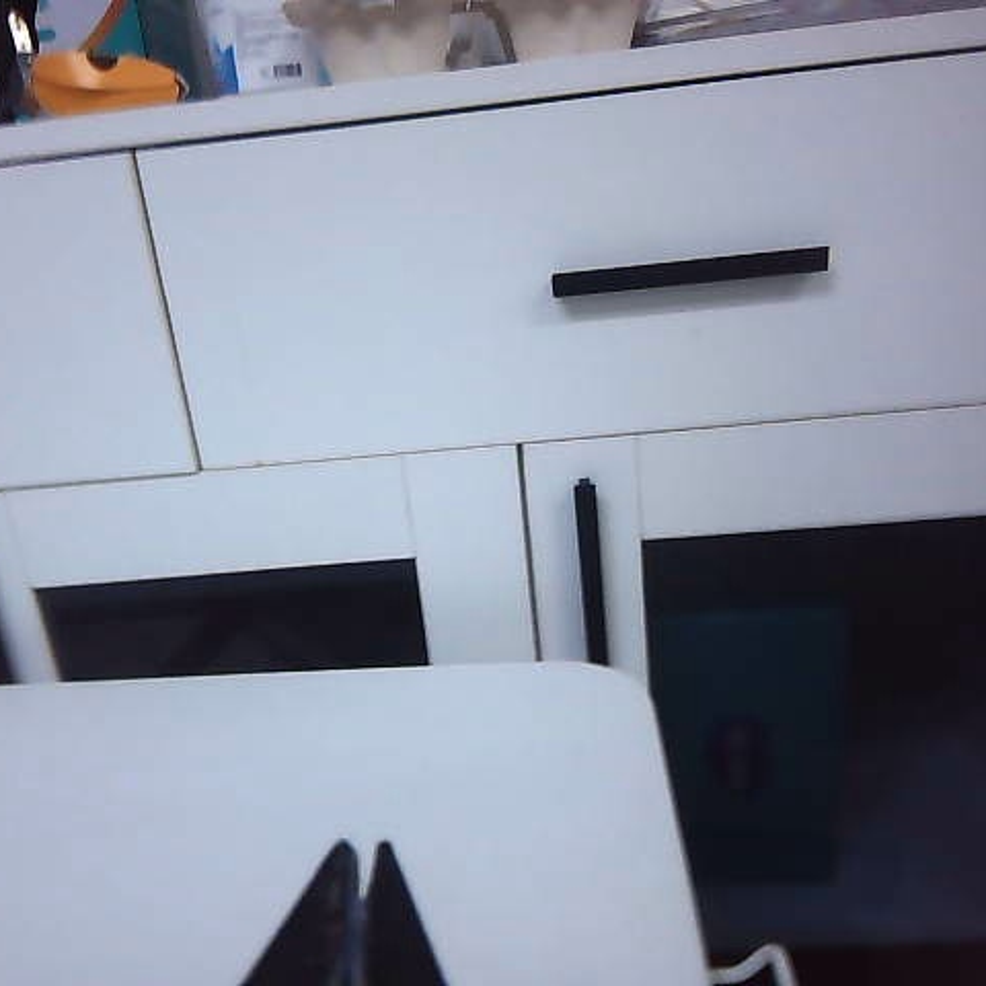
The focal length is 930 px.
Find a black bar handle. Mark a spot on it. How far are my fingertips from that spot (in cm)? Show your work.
Where the fingertips would meet: pixel (357, 853), depth ≈ 9.6 cm
Black bar handle: pixel (814, 257), depth ≈ 50.7 cm
Ahead = object depth - fingertip depth = 50.7 - 9.6 = 41.1 cm
Right of the fingertips ≈ 20.8 cm
Down from the fingertips ≈ -16.3 cm
Total distance = √(ahead² + right² + down²) = √(41.1² + 20.8² + (-16.3)²) = 48.9 cm
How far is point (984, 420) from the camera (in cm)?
54.3
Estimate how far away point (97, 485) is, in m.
0.59
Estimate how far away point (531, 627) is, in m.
0.61
